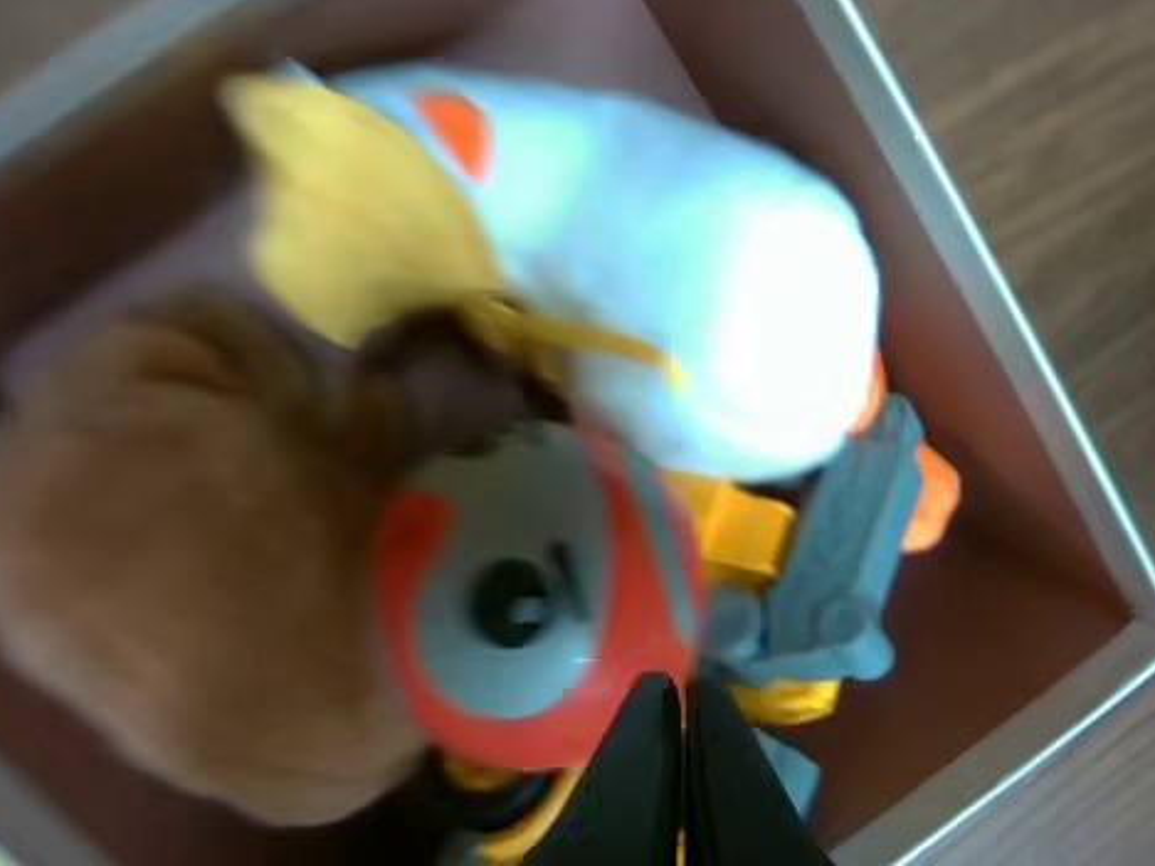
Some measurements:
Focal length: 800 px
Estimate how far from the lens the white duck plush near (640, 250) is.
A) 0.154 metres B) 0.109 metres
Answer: A
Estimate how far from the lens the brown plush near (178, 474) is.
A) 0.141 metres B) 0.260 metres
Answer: A
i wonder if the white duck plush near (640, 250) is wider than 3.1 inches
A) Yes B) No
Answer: B
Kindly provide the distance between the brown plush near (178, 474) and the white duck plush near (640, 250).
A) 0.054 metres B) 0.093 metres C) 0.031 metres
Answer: B
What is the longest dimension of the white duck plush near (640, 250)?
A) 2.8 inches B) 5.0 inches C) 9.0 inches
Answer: B
